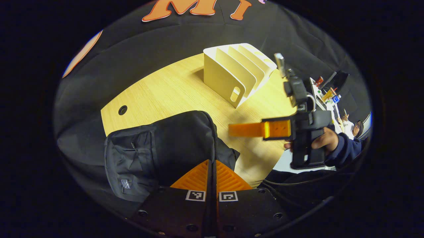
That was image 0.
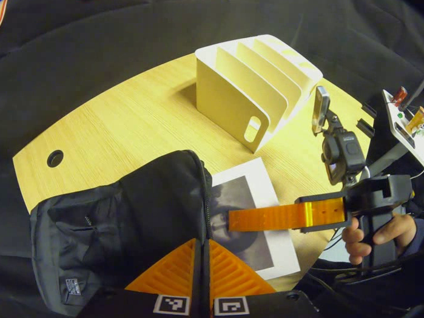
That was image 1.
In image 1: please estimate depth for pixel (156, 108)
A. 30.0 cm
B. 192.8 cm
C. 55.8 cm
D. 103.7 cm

C

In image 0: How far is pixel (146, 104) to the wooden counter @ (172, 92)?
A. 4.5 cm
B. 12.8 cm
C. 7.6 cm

B

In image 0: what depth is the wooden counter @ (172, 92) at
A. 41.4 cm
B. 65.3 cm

A

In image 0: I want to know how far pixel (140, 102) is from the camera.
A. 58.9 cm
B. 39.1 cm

B

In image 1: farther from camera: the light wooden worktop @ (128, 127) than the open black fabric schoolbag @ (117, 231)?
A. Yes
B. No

A

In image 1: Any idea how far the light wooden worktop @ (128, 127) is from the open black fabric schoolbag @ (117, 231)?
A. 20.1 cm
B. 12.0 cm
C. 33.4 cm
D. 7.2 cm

C

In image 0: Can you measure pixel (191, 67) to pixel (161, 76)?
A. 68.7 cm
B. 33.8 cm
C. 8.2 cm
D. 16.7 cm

D

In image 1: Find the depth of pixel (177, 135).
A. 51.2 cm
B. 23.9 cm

A

